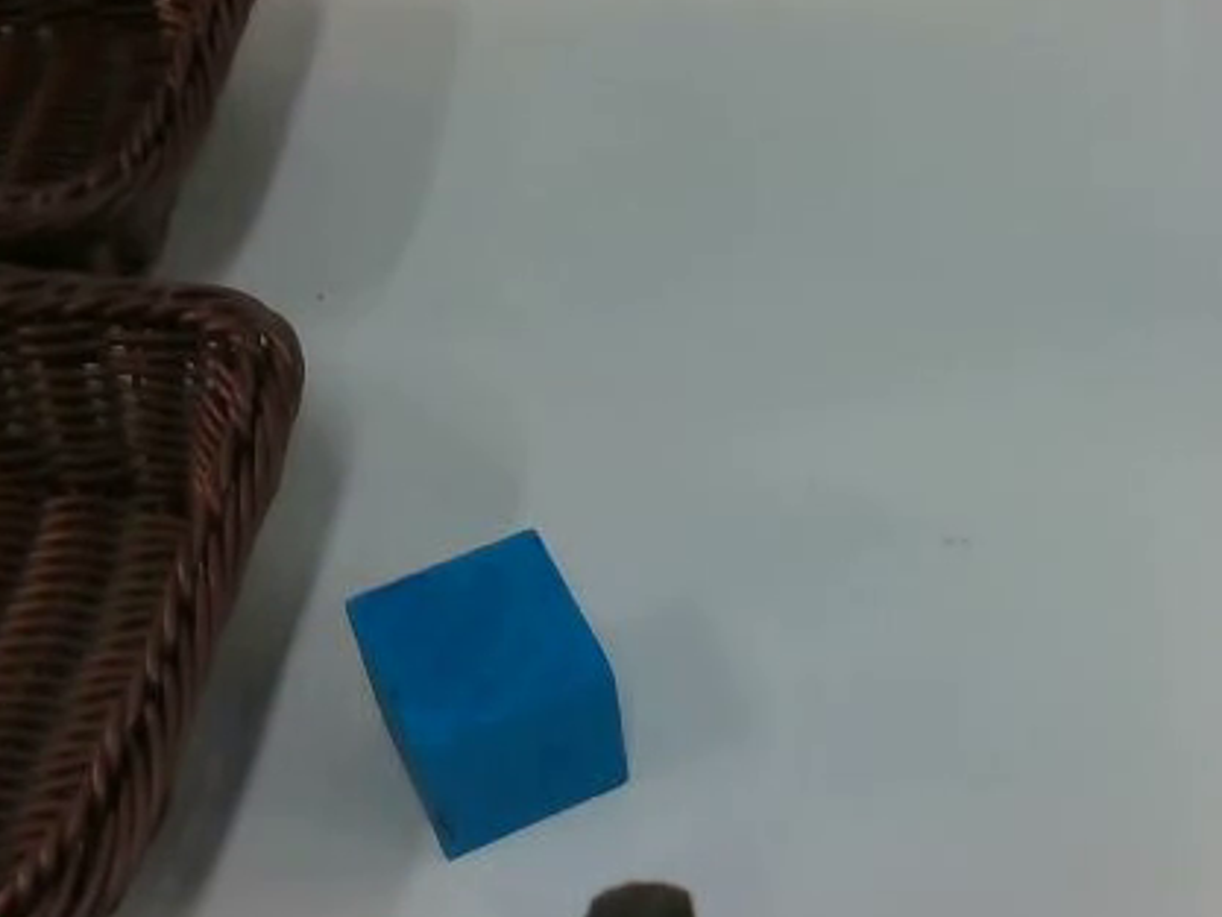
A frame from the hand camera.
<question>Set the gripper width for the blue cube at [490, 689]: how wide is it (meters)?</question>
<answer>0.051</answer>
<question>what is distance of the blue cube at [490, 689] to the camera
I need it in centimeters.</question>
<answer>40.6</answer>
